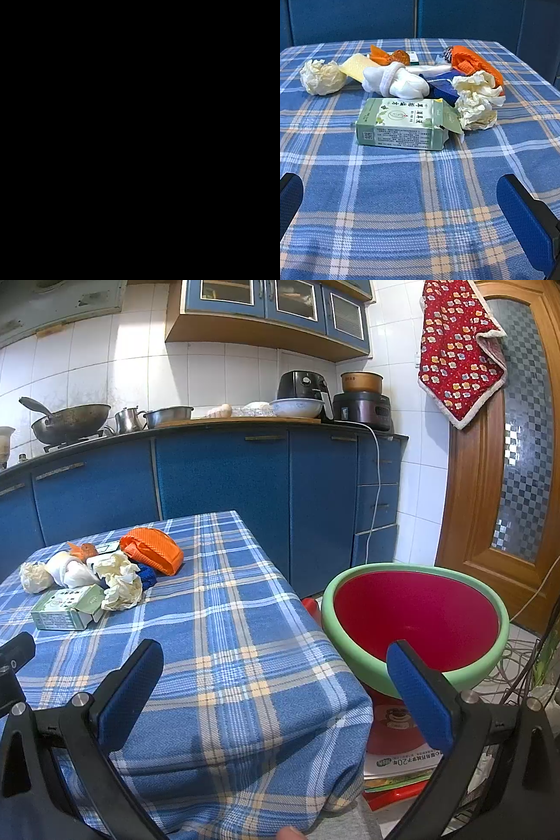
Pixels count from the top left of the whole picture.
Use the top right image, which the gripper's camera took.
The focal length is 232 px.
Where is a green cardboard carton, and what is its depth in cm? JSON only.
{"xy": [405, 123], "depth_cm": 22.0}
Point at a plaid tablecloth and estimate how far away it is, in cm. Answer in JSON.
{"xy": [388, 227], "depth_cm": 15.4}
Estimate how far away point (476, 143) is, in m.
0.229
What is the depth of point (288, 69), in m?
0.422
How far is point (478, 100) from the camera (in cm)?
23.9
